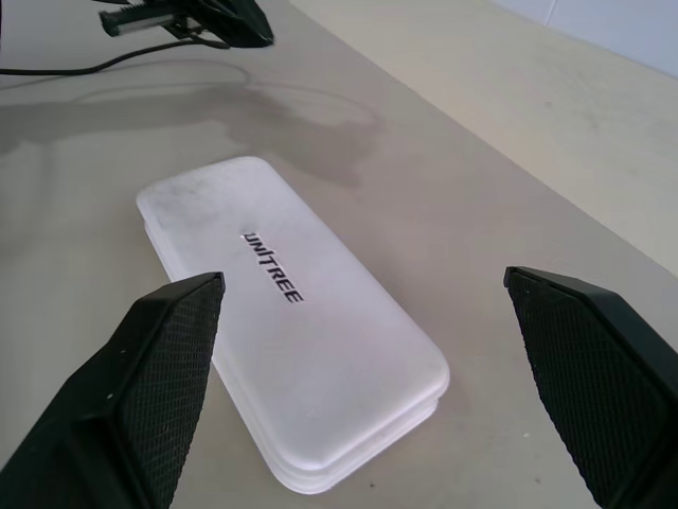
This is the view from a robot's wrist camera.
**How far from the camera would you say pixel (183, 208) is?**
0.240 metres

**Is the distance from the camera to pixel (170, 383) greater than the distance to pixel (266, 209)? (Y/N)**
N

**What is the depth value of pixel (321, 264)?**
0.217 metres

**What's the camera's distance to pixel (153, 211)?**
0.238 metres

